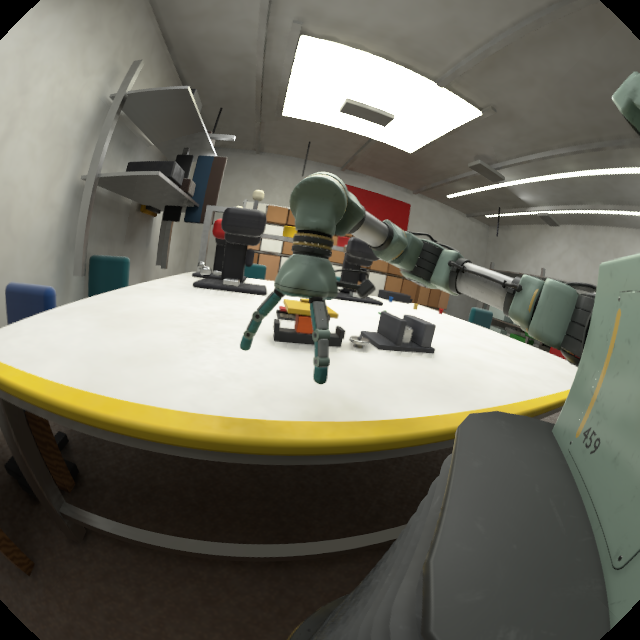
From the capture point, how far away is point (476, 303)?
283.93 inches

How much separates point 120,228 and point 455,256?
3.190 metres

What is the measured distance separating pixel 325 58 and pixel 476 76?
1.663 meters

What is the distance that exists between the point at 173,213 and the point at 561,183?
243.70 inches

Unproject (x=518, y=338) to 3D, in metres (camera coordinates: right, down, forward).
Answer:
(4.683, 0.437, 4.769)

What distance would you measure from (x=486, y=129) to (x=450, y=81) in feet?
3.908

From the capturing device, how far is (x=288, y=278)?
0.338m

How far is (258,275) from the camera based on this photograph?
12.909 ft

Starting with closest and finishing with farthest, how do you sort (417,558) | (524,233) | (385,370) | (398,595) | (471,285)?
1. (398,595)
2. (417,558)
3. (471,285)
4. (385,370)
5. (524,233)

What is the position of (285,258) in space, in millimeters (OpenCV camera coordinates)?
(-685, -1220, 4953)

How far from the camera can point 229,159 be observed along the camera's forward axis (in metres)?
4.773

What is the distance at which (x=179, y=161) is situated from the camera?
244.1cm

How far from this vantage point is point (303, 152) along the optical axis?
4772 mm

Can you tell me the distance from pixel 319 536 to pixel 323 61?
12.718 ft

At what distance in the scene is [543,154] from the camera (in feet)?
7.036

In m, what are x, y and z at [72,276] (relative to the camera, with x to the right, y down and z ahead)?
(-2.155, -0.379, 1.464)

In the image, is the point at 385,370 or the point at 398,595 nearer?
the point at 398,595

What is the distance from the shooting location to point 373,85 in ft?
6.884

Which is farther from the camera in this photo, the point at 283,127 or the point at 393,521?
the point at 283,127

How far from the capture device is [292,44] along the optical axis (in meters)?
1.556

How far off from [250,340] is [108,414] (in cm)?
24.5

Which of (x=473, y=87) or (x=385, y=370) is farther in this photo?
(x=473, y=87)

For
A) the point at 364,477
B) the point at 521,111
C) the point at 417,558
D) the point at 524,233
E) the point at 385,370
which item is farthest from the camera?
the point at 524,233
